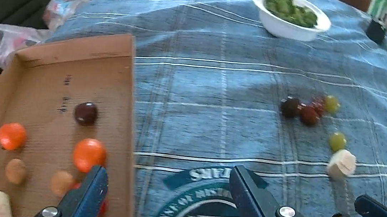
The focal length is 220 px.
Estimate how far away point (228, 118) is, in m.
0.246
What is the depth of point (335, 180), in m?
0.185
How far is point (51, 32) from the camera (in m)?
0.802
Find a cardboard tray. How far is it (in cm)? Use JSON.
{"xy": [122, 119], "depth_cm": 24.8}
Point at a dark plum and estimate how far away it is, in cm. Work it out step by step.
Pixel: (86, 113)
Edge pixels: (85, 102), (85, 126)
Apparent size = 126 - 102 = 24 px
Real size ≈ 2.6 cm
Depth = focal length * real size / apparent size = 220 * 2.6 / 24 = 23.8 cm
